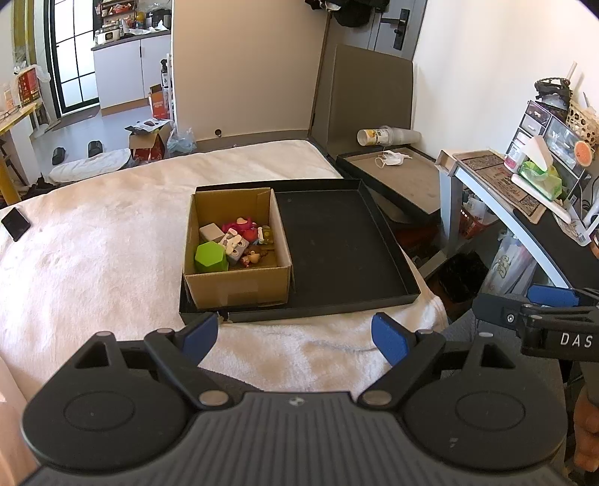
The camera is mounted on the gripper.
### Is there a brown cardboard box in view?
Yes

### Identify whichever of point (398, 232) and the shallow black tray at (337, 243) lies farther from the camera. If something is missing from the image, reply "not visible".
Point (398, 232)

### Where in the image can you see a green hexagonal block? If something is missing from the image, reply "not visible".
(210, 257)

